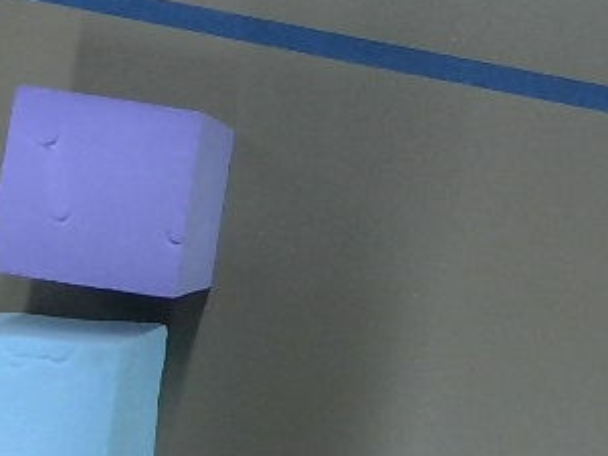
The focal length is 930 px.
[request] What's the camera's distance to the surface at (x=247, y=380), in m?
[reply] The surface at (x=247, y=380) is at a depth of 0.360 m.
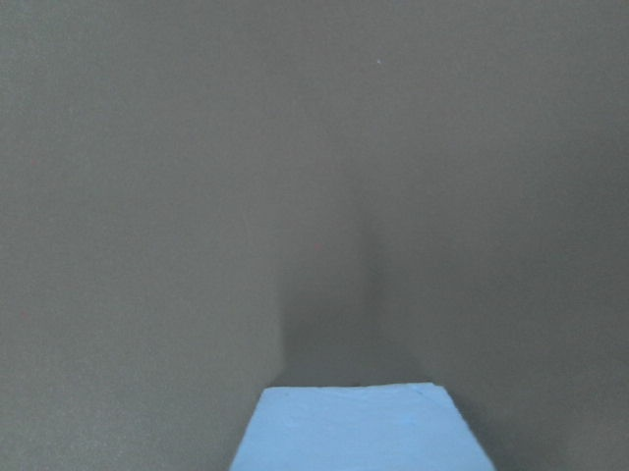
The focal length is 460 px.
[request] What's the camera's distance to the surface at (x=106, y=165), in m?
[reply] The surface at (x=106, y=165) is at a depth of 0.158 m.
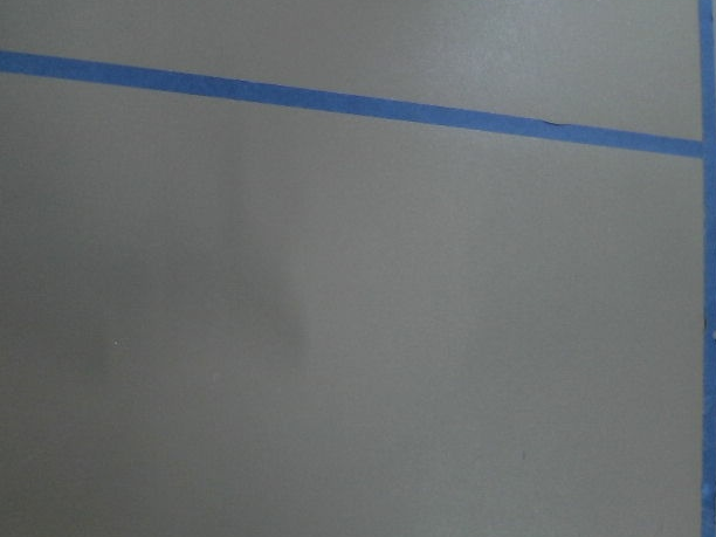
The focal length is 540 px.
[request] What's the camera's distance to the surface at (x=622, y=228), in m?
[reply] The surface at (x=622, y=228) is at a depth of 0.290 m.
